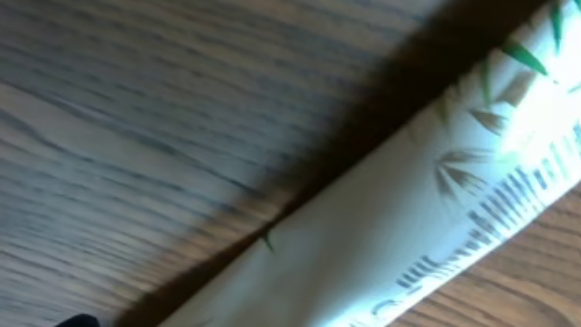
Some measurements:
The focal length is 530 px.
Q1. distance camera the spot at pixel 75,61
In centimeters, please.
A1. Roughly 15.0 cm from the viewpoint.

Q2. How far into the scene is the spot at pixel 376,38, counting from the camera, in centimeters?
A2. I'd say 14.6 cm.

Q3. Which is more close to camera, the spot at pixel 485,67 or the spot at pixel 570,260?
A3. The spot at pixel 485,67 is closest.

Q4. Which is closer to the camera if you compare the spot at pixel 113,303 and the spot at pixel 164,103?
A4. I'd say the spot at pixel 164,103.

Q5. Estimate depth: the spot at pixel 80,18. In centimeters, please.
A5. Looks like 14.5 cm.

Q6. So how far is the spot at pixel 164,103 from the spot at pixel 376,38, in centimeters?
A6. Roughly 6.2 cm in a straight line.

